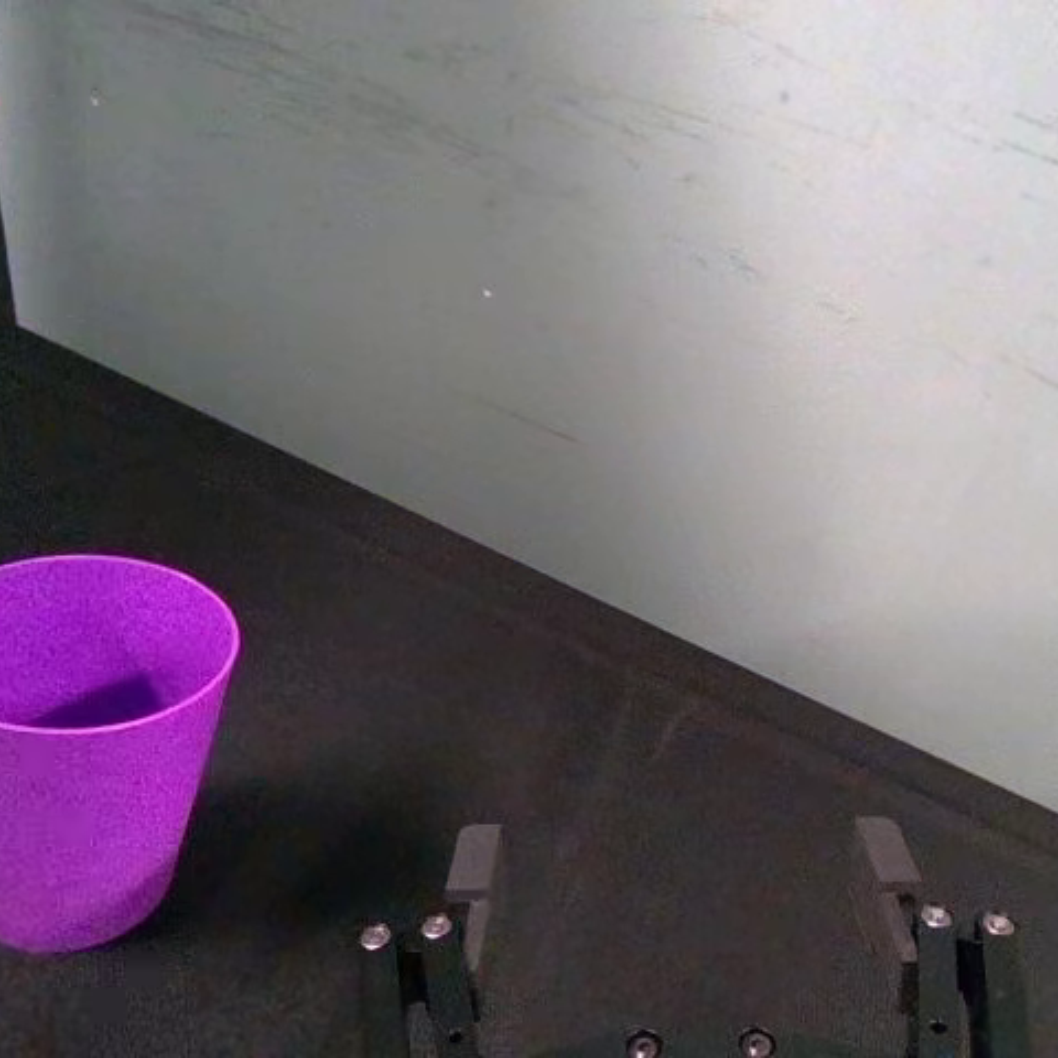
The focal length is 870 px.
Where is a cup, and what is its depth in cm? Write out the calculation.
Location: (73, 673)
Edges: (77, 556), (77, 948)
Span in pixels = 948 − 556 = 392 px
True span ≈ 9.8 cm
Depth = focal length × true span / span in pixels = 870 × 9.8 / 392 = 21.8 cm
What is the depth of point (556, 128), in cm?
65.5
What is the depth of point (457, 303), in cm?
73.1
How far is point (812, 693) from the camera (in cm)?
76.1
